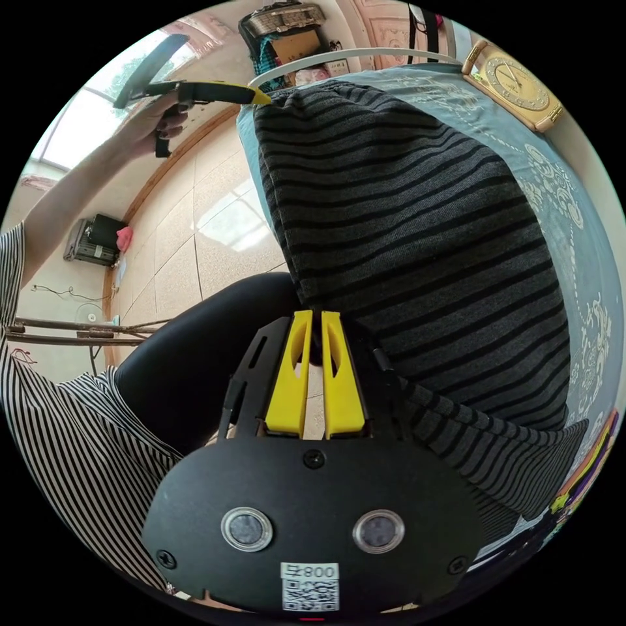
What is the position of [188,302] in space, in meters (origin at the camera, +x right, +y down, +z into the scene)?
(-0.860, -0.108, 1.059)

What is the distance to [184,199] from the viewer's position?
1.25m

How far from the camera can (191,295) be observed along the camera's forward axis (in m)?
1.06

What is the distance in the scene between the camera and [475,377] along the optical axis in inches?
6.10

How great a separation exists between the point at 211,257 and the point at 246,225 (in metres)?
0.31

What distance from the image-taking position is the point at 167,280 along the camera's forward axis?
1201 millimetres

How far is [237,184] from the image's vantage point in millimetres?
1009

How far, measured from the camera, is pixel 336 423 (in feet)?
0.20

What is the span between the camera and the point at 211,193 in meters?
1.10

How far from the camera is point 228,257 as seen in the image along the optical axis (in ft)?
3.15

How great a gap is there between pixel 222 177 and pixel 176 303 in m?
1.04

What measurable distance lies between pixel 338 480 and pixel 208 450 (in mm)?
41

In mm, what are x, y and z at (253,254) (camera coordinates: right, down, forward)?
(-329, -336, 901)

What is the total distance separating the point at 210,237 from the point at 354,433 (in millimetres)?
1355

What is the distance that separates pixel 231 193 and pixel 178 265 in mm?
679

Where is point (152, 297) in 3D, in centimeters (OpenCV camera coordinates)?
(-151.0, -19.0, 128.4)

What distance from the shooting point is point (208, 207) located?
43.00 inches

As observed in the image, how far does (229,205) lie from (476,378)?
1411 mm
